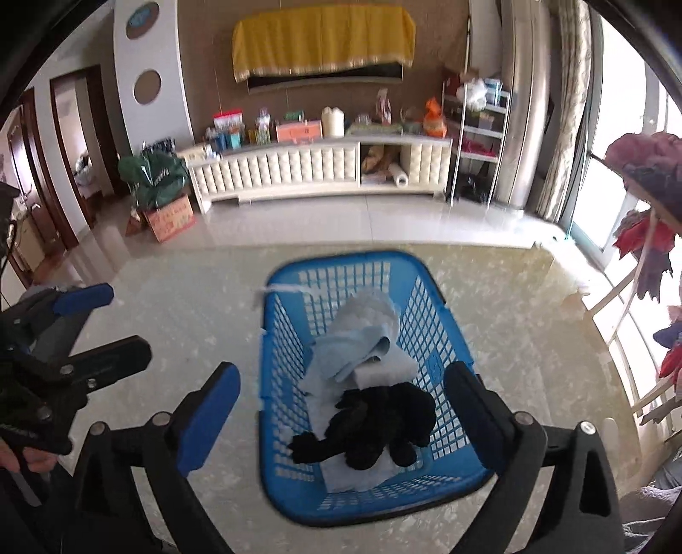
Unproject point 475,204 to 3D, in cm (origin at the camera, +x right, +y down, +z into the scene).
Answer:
(93.8, -60.6, 160.6)

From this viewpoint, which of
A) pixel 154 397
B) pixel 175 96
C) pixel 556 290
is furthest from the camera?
pixel 175 96

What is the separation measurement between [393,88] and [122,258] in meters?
2.21

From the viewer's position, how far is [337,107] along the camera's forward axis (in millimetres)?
1470

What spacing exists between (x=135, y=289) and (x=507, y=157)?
206.5 cm

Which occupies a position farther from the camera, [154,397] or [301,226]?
[301,226]

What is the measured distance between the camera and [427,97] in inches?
54.53

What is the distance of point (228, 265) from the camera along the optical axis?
0.52 m

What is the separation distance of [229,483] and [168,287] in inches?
16.82

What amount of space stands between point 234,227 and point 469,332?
1436 mm

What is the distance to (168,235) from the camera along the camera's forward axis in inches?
55.11

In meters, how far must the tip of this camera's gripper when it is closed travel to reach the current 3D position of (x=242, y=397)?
0.26

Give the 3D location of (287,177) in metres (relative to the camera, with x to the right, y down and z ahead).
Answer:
(-0.358, -0.723, 1.550)

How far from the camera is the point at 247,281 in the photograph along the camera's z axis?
48.4 cm

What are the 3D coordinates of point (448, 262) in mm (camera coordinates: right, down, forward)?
(217, -57, 506)

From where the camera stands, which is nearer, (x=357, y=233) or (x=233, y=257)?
(x=233, y=257)

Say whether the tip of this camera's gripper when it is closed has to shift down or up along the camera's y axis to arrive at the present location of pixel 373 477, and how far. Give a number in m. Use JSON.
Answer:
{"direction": "down", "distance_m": 0.173}

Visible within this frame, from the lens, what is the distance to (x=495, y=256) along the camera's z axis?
518 mm

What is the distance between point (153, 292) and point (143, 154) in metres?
1.42

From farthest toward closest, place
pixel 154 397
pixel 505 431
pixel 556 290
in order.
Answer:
pixel 556 290
pixel 154 397
pixel 505 431

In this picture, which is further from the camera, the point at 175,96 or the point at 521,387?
the point at 175,96

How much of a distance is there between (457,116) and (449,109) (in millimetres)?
122

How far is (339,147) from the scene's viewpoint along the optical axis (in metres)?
1.42

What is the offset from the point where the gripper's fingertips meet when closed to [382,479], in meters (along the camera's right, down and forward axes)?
(0.043, 0.176, 0.105)

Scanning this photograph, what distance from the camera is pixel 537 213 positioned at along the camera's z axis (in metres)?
1.55

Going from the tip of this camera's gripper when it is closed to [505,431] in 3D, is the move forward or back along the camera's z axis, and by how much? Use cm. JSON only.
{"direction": "back", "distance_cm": 6.9}

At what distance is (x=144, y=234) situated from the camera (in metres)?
1.53
